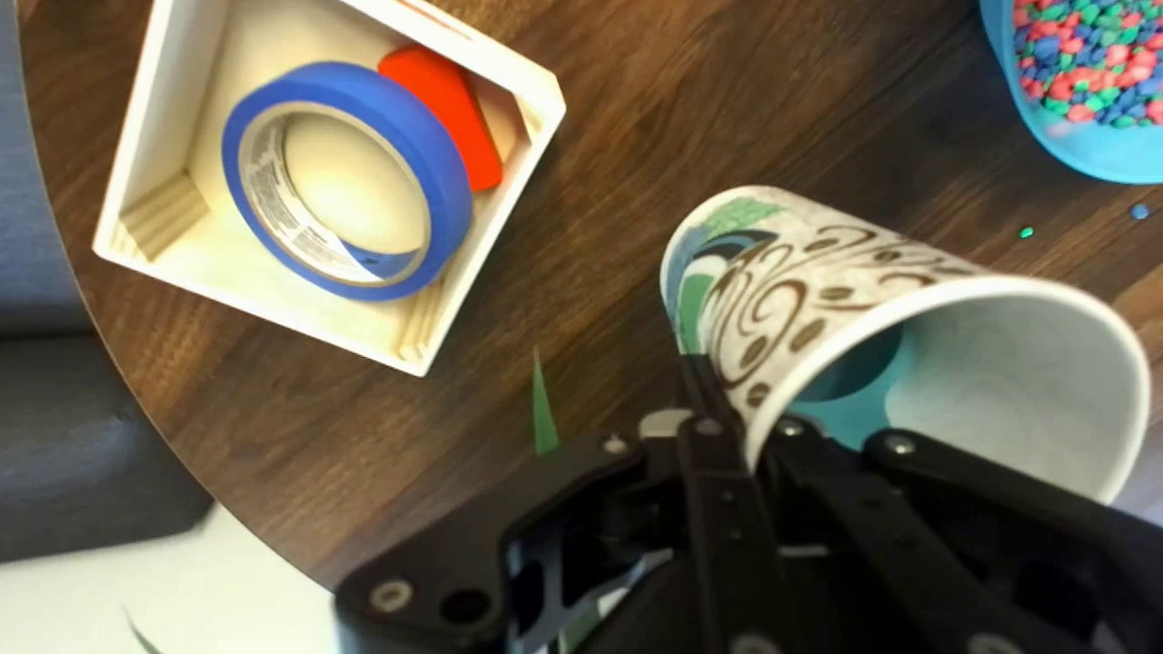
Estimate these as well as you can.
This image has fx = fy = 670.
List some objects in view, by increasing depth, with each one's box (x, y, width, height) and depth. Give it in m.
- red plastic object: [378, 45, 125, 147]; 0.257 m
- white wooden box: [94, 0, 471, 376]; 0.276 m
- blue tape roll: [222, 62, 250, 239]; 0.277 m
- colorful pebble: [1012, 0, 151, 128]; 0.279 m
- light blue bowl: [979, 0, 184, 184]; 0.281 m

